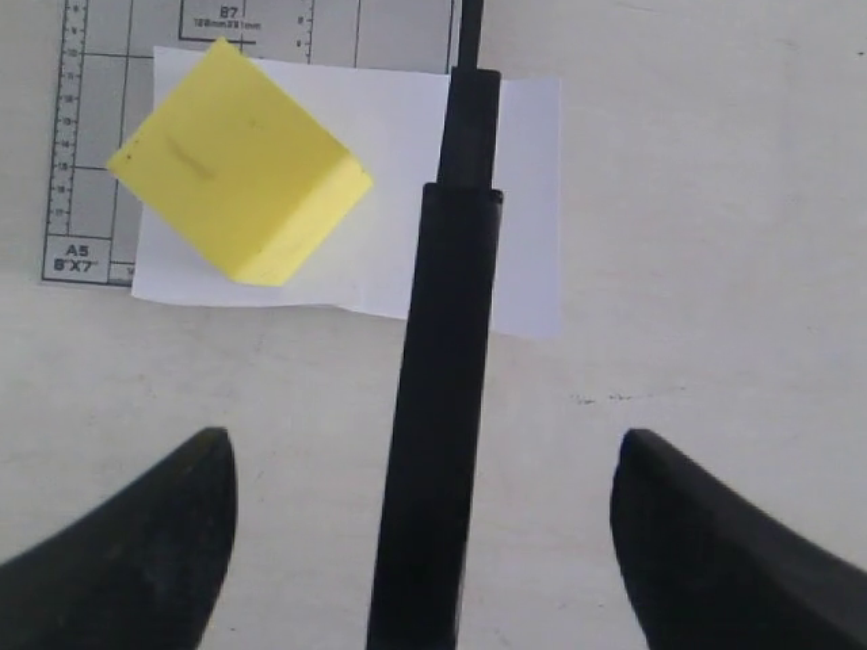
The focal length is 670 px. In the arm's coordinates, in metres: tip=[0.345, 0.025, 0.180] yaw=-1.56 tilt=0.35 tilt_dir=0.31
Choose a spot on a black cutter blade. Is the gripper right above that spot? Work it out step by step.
Black cutter blade: pixel (447, 408)
Going straight down, the gripper lands at: (435, 452)
Error right in the image ~ 0.003 m
Error up in the image ~ 0.008 m
Image right, in the arm's axes = (cos(yaw), sin(yaw)) = (cos(-1.56), sin(-1.56)) = (0.011, -1.000)
Image up, in the arm's axes = (-sin(yaw), cos(yaw)) = (1.000, 0.011)
Move = error right * image right + error up * image up = 0.003 * (0.011, -1.000) + 0.008 * (1.000, 0.011) = (0.008, -0.003) m
Goal = tip + move = (0.345, 0.025) + (0.008, -0.003) = (0.353, 0.022) m
Distance to move = sqrt(0.008**2 + (-0.003)**2) = 0.009 m
Lined up (within 0.02 m)? 0.009 < 0.02, so yes
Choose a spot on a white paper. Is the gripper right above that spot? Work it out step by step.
White paper: pixel (529, 203)
Going straight down, the gripper lands at: (435, 452)
Error right in the image ~ 0.028 m
Error up in the image ~ 0.070 m
Image right, in the arm's axes = (cos(yaw), sin(yaw)) = (cos(-1.56), sin(-1.56)) = (0.011, -1.000)
Image up, in the arm's axes = (-sin(yaw), cos(yaw)) = (1.000, 0.011)
Move = error right * image right + error up * image up = 0.028 * (0.011, -1.000) + 0.070 * (1.000, 0.011) = (0.070, -0.027) m
Goal = tip + move = (0.345, 0.025) + (0.070, -0.027) = (0.415, -0.002) m
Distance to move = sqrt(0.070**2 + (-0.027)**2) = 0.075 m
Lined up (within 0.02 m)? 0.075 >= 0.02, so no
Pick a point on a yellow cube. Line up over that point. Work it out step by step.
Yellow cube: pixel (237, 163)
Going straight down, the gripper lands at: (435, 452)
Error right in the image ~ -0.074 m
Error up in the image ~ 0.075 m
Image right, in the arm's axes = (cos(yaw), sin(yaw)) = (cos(-1.56), sin(-1.56)) = (0.011, -1.000)
Image up, in the arm's axes = (-sin(yaw), cos(yaw)) = (1.000, 0.011)
Move = error right * image right + error up * image up = -0.074 * (0.011, -1.000) + 0.075 * (1.000, 0.011) = (0.074, 0.075) m
Goal = tip + move = (0.345, 0.025) + (0.074, 0.075) = (0.419, 0.100) m
Distance to move = sqrt(0.074**2 + 0.075**2) = 0.105 m
Lined up to begin with (within 0.02 m)? 0.105 >= 0.02, so no
